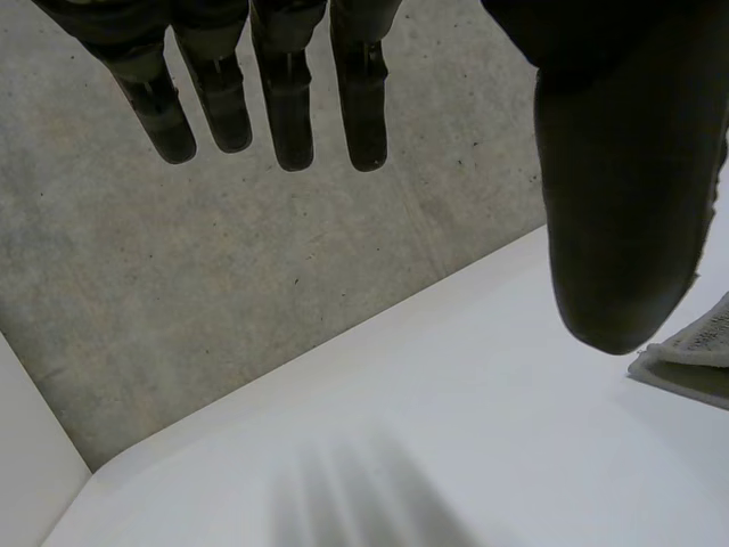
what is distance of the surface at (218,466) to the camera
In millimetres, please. 390 millimetres.
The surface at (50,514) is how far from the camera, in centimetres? 48.1 centimetres.
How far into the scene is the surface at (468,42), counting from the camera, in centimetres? 68.7 centimetres.
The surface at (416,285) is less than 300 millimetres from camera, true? No.
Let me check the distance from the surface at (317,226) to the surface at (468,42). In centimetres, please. 37.1 centimetres.
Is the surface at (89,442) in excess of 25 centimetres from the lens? Yes.
